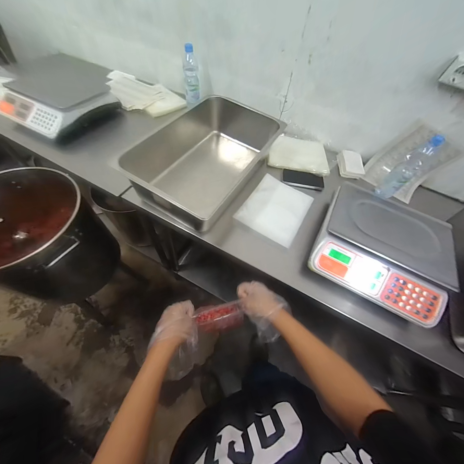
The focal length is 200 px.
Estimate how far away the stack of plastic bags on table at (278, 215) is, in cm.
70.3
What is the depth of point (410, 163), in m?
0.646
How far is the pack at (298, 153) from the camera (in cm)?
86.7
